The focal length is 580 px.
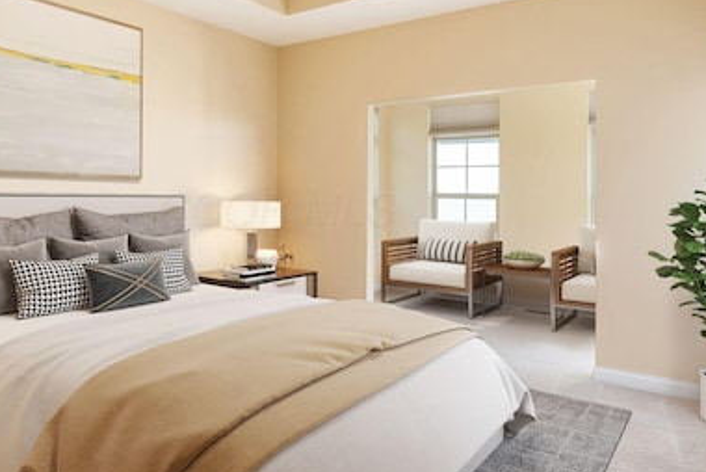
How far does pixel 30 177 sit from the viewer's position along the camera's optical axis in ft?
11.0

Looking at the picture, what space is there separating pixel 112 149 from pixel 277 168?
1845mm

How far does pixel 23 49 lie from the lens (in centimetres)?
325

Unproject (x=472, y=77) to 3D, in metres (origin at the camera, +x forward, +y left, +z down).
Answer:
(4.40, -0.86, -1.17)

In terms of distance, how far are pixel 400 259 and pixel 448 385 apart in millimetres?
4134

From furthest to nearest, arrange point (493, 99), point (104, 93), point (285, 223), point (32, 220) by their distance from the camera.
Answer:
point (493, 99) → point (285, 223) → point (104, 93) → point (32, 220)

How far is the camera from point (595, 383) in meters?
4.04

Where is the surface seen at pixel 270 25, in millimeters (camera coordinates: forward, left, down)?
(4660, 683, -1728)

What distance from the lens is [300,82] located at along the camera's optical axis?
206 inches

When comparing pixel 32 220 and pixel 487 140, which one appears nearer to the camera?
pixel 32 220

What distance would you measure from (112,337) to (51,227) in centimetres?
136

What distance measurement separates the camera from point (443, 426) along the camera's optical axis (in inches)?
86.3

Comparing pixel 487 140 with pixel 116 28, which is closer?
pixel 116 28

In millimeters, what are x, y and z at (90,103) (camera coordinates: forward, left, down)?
(3650, 1744, -882)

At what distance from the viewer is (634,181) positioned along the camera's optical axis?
3.91m

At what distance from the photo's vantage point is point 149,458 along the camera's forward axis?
150 centimetres

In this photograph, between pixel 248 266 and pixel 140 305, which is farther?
pixel 248 266

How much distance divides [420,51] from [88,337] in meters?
3.40

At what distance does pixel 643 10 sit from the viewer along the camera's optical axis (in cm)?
382

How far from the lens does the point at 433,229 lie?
6.63 meters

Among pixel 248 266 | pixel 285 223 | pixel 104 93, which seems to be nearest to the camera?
pixel 104 93

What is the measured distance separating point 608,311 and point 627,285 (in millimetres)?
205

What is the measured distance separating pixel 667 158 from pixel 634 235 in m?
0.50
